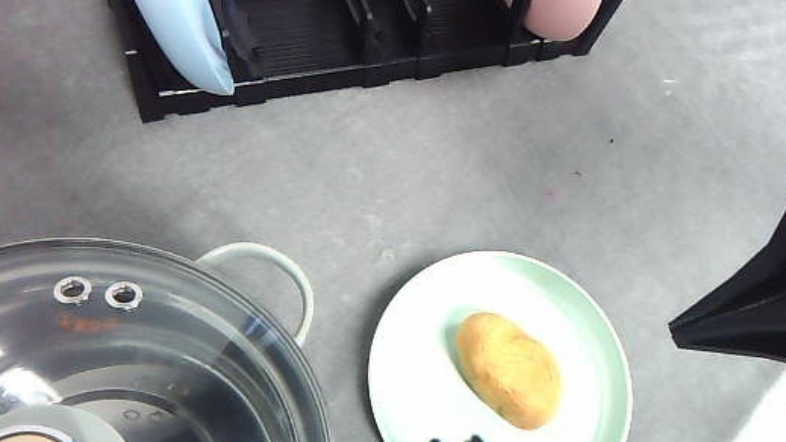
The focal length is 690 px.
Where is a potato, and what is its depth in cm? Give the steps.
Pixel: (508, 367)
Edges: (459, 328), (556, 408)
Apparent span = √((556 − 459)² + (408 − 328)²) = 126 px
Physical span ≈ 9.0 cm
Depth = focal length × physical span ÷ apparent span = 690 × 9.0 ÷ 126 = 49.3 cm
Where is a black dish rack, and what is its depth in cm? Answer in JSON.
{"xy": [339, 23], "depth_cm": 59.3}
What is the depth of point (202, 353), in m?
0.389
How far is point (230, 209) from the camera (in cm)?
52.0
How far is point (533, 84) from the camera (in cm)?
64.5
